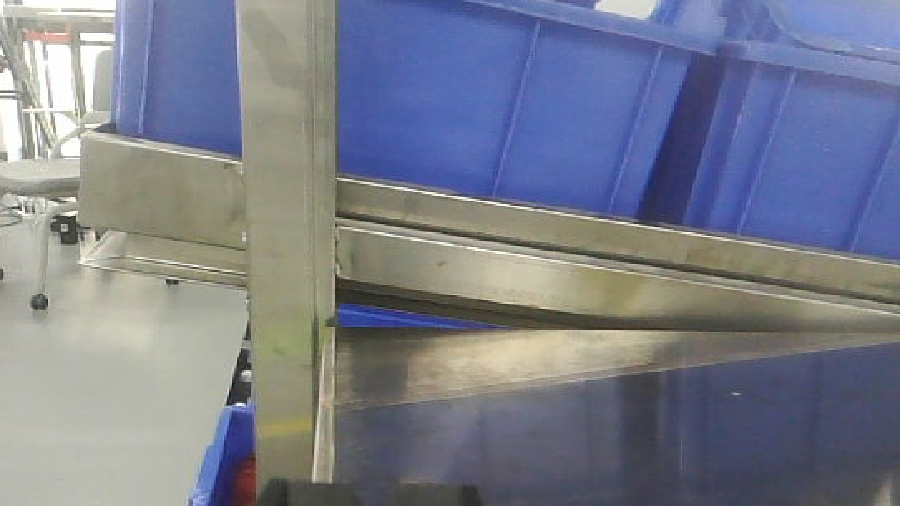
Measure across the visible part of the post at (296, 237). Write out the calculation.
Actual span ≈ 6.1 cm
Edge pixels: (248, 237), (334, 237)
Span in pixels = 334 − 248 = 86 px
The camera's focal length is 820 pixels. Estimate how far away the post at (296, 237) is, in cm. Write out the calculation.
Distance = focal length × actual span ÷ span in pixels = 820 × 6.1 ÷ 86 = 58.2 cm
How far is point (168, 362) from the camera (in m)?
2.288
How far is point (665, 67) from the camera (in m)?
0.643
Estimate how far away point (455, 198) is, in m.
0.624
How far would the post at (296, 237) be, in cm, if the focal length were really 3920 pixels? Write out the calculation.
Distance = focal length × actual span ÷ span in pixels = 3920 × 6.1 ÷ 86 = 278.0 cm
